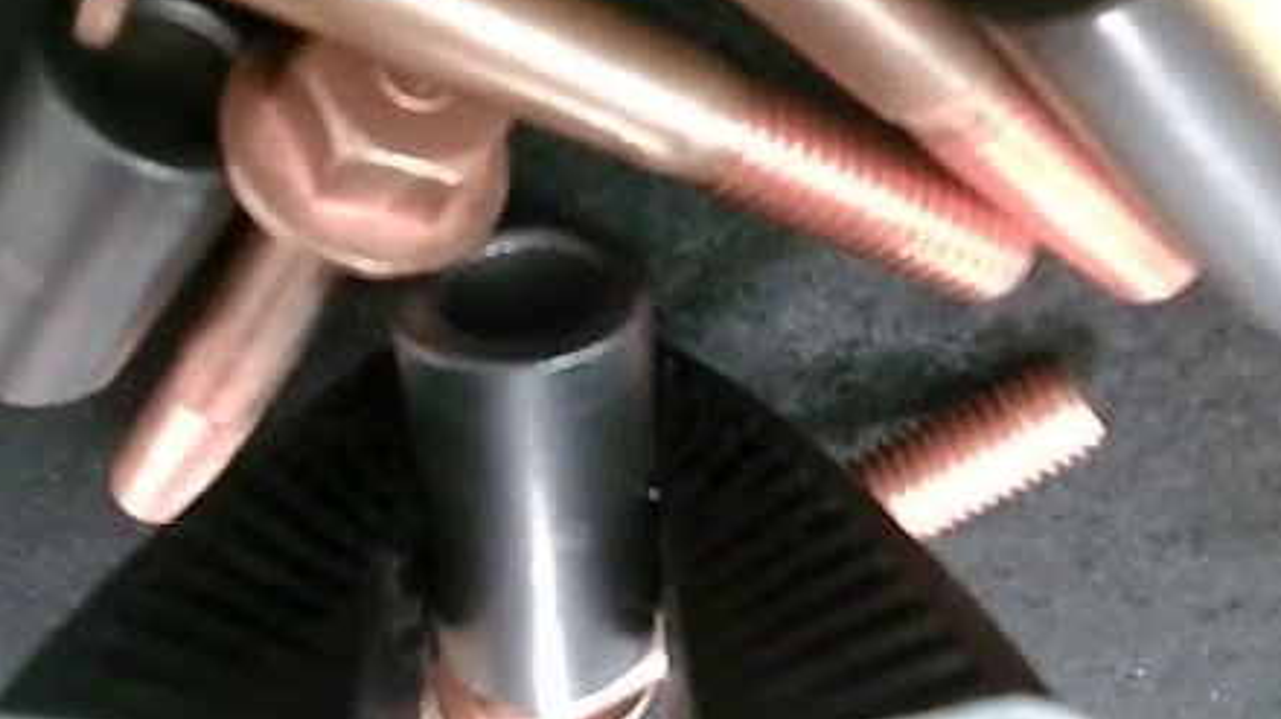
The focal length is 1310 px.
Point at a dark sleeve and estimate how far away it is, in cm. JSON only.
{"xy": [522, 487], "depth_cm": 9.9}
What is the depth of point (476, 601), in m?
0.105
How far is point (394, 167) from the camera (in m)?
0.086
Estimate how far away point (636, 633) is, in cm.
11.0
